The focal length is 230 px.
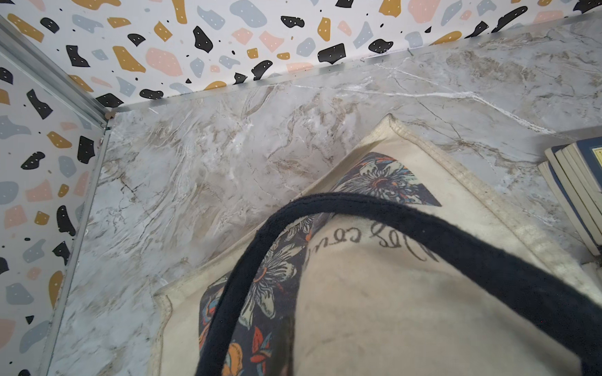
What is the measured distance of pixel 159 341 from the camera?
29.8cm

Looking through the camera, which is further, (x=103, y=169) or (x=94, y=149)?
(x=94, y=149)

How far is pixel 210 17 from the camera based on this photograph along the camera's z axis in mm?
407

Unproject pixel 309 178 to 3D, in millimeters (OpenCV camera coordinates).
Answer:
(13, -13, 380)

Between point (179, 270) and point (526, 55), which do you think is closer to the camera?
point (179, 270)

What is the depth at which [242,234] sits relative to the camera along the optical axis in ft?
1.16

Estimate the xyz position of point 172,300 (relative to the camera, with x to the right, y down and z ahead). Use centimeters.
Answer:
(-18.0, 14.8, 32.0)

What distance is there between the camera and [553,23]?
44.9cm

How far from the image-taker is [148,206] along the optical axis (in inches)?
15.60

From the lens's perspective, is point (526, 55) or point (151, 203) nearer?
point (151, 203)

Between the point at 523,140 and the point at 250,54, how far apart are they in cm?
49.2

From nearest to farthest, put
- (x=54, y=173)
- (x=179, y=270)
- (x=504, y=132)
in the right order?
1. (x=179, y=270)
2. (x=504, y=132)
3. (x=54, y=173)

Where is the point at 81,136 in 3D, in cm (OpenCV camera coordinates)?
(-45.9, -10.0, 49.1)

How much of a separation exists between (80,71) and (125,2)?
17.8 centimetres

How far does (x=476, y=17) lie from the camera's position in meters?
0.46

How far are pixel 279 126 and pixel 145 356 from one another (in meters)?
0.38

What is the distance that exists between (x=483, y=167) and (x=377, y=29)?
0.31 meters

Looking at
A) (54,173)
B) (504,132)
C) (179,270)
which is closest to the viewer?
(179,270)

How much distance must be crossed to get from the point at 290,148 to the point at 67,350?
1.401 ft

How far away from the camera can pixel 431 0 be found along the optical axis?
0.43 m

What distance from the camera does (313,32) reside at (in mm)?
451

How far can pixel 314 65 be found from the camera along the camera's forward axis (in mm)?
503

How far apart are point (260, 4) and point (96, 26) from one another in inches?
10.70
